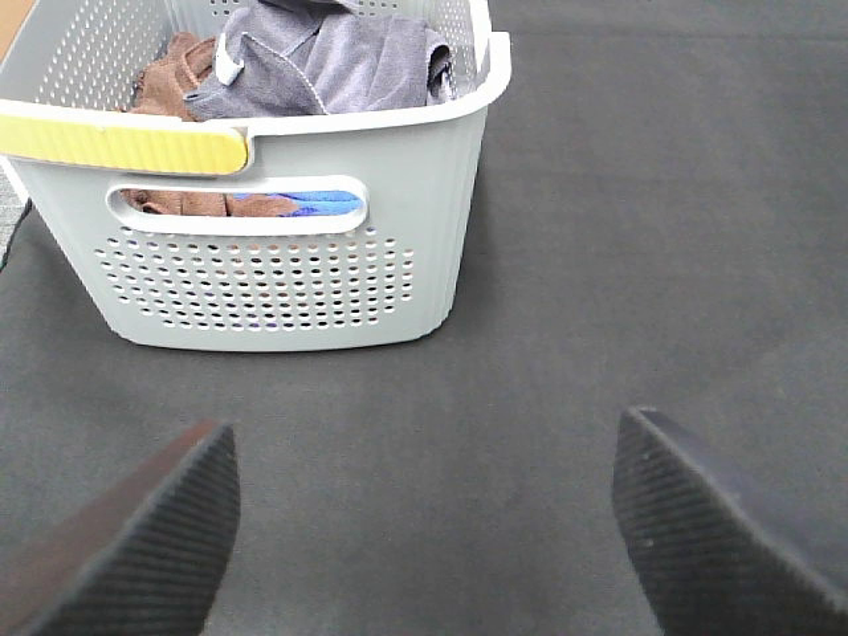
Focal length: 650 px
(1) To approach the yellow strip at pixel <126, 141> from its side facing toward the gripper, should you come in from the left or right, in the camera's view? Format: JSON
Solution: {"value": "right"}
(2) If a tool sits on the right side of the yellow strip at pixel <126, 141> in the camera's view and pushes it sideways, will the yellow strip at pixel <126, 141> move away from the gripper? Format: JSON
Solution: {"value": "yes"}
